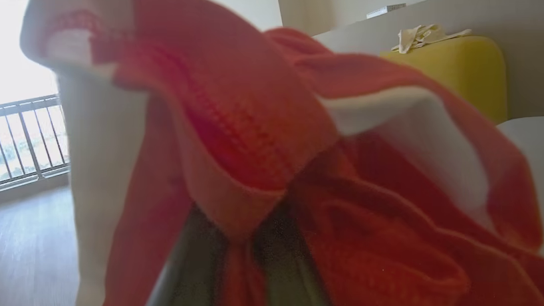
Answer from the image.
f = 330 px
the spot at (30, 279) vs the spot at (41, 254) farther: The spot at (41, 254)
Euclidean distance the spot at (502, 70) to the spot at (396, 21): 2 feet
the spot at (4, 68) camera range: 9 feet
camera-to-spot at (502, 70) distance: 4 feet
the spot at (28, 146) vs the spot at (69, 271) nearer camera: The spot at (69, 271)
